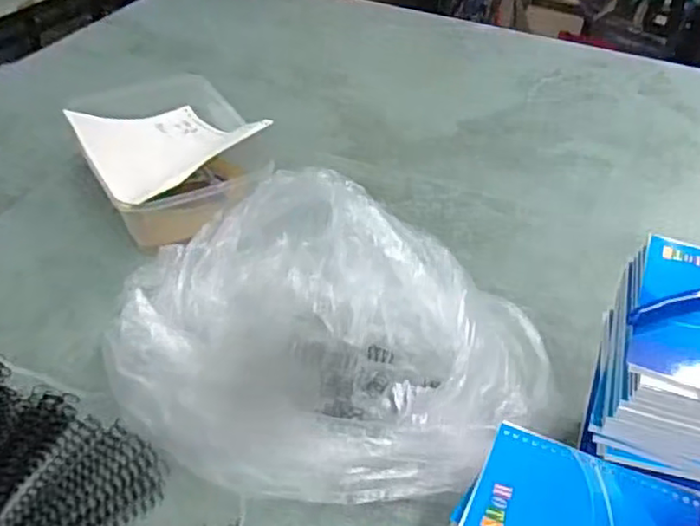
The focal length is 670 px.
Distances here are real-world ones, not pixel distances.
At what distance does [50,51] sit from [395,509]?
837mm

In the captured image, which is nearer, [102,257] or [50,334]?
[50,334]

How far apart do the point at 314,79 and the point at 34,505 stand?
66.7 cm

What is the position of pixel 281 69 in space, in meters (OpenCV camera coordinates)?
(-0.099, -0.287, 0.997)

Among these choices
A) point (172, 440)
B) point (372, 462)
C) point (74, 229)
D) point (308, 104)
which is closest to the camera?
point (372, 462)

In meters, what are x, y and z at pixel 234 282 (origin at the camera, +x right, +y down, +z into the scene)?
(-0.094, 0.016, 0.583)

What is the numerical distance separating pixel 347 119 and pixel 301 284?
38.0cm

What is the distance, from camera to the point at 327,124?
877 millimetres

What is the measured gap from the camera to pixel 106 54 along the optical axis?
3.297 ft

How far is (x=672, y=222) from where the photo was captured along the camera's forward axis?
28.28 inches

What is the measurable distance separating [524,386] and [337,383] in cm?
15.3

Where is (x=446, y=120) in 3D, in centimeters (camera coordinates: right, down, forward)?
(13.5, -19.9, 90.7)

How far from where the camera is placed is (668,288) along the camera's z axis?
0.41 meters

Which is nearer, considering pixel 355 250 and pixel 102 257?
pixel 355 250

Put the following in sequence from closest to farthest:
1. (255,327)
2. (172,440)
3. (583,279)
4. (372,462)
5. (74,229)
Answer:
(372,462) → (172,440) → (255,327) → (583,279) → (74,229)

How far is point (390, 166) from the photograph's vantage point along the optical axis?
818 millimetres

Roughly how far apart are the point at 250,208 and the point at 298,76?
46.0 cm

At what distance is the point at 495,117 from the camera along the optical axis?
3.014 feet

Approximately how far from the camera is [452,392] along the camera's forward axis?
0.45 meters

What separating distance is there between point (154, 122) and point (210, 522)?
19.26 inches

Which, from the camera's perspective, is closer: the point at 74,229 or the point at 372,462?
the point at 372,462

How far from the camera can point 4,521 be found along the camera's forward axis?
0.49 metres

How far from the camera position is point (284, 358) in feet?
1.91
